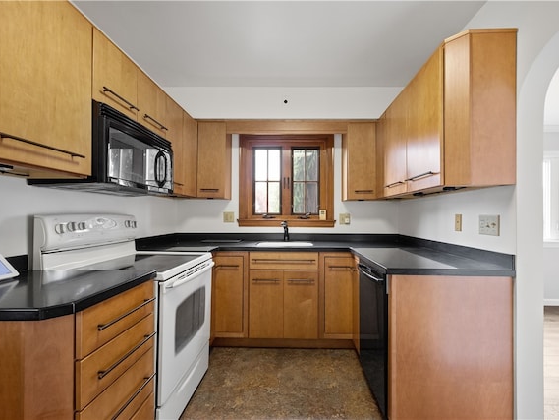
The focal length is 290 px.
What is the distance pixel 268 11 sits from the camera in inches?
72.3

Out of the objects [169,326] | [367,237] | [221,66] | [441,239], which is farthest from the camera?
[367,237]

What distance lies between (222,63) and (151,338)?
2.18 m

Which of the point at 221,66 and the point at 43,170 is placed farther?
the point at 221,66

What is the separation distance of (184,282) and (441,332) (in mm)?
1446

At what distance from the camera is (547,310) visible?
11.7 feet

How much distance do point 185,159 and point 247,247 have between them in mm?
961

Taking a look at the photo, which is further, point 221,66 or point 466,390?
point 221,66

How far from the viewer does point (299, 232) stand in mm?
3156

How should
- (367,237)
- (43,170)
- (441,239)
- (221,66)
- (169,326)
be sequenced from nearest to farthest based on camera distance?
(43,170) → (169,326) → (441,239) → (221,66) → (367,237)

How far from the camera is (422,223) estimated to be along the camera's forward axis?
2.51 metres

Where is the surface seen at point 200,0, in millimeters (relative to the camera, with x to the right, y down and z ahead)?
(-464, -1244, 1769)

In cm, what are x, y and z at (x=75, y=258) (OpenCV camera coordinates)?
(-114, 27, 169)

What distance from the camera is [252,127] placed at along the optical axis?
2.97 m

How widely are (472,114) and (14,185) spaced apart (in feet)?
7.46

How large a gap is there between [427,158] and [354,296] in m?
1.33

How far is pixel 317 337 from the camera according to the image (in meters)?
2.59

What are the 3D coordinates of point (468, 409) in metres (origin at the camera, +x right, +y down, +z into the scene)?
(0.97, 1.02, 1.47)

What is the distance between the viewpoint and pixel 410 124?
6.39 ft

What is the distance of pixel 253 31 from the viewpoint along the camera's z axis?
80.9 inches

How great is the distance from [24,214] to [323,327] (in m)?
2.22

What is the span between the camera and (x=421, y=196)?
2.45 metres

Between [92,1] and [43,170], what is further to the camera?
[92,1]
